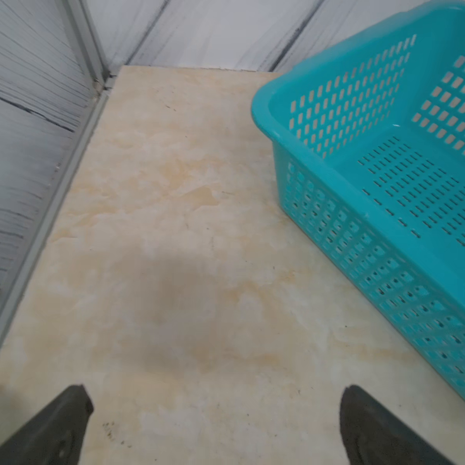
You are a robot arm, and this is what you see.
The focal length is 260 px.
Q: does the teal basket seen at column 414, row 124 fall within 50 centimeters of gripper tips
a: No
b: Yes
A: b
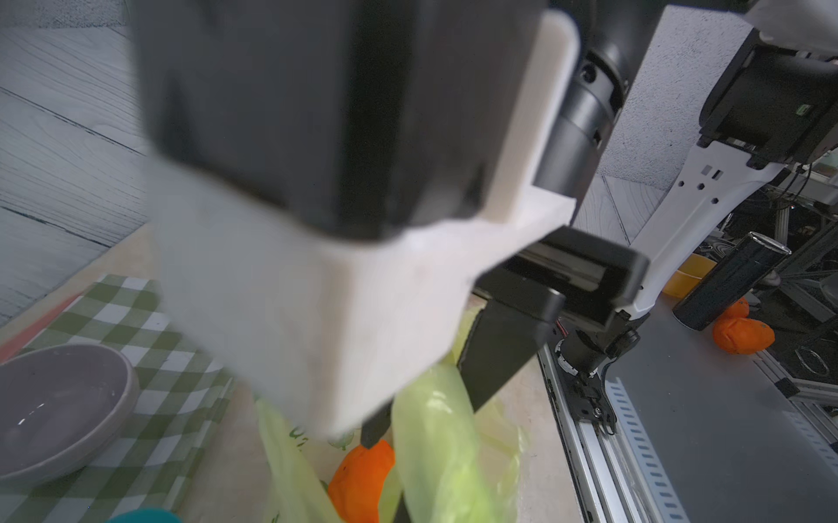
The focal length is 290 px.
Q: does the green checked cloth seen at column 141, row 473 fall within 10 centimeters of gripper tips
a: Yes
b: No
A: b
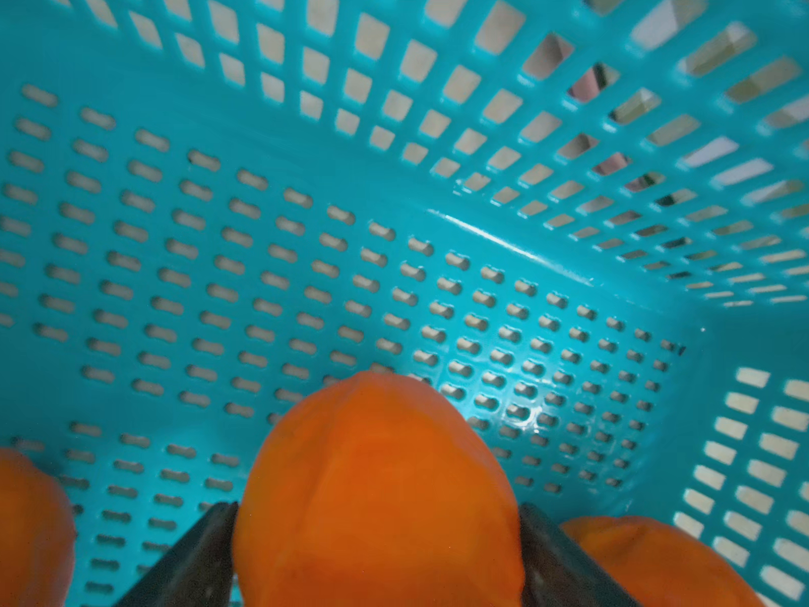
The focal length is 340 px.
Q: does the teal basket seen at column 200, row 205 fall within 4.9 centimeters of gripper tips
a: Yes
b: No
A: b
